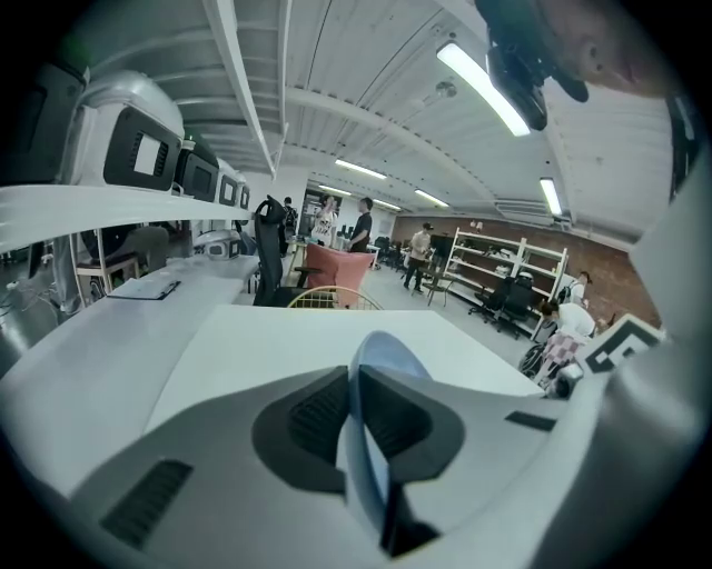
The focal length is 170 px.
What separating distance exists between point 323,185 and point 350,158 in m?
1.583

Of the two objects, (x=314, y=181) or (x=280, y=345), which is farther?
(x=314, y=181)

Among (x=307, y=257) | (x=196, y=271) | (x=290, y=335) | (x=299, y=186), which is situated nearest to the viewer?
(x=290, y=335)

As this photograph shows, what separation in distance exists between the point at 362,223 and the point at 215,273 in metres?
1.925

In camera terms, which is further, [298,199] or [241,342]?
[298,199]

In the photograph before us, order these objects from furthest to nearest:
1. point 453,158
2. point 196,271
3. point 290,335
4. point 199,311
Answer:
point 453,158, point 196,271, point 199,311, point 290,335

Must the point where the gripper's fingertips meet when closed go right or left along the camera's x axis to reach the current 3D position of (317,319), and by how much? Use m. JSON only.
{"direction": "left", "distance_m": 0.108}

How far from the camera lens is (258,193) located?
3.865m

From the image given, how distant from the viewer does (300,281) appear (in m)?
1.430

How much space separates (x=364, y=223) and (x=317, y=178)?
3.652 m

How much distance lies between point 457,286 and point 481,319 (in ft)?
5.659

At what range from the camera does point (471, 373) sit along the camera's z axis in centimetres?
34.4

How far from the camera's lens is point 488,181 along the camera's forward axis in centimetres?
268.0

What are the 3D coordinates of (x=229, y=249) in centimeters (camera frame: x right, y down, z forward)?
(-98.9, -29.0, 115.5)

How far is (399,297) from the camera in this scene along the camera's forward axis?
11.149 feet

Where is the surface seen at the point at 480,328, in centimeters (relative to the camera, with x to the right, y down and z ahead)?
(243.2, 82.5, 277.2)

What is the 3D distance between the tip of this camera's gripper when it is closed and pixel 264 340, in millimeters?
299

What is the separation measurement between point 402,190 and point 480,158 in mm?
2803

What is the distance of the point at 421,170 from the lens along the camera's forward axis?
3.266 meters

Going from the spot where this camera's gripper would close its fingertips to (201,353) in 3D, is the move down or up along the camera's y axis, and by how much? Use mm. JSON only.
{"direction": "down", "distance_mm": 73}

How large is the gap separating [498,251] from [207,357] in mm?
5245

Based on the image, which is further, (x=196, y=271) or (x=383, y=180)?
(x=383, y=180)

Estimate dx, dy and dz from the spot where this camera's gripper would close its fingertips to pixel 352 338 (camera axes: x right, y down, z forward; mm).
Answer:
(-13, 78, 299)

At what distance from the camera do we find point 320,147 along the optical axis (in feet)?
10.145

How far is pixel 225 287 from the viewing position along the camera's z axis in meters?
0.755

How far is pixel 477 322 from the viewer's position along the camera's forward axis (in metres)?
2.981

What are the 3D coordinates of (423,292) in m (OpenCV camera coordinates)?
(1.740, 0.178, 4.063)
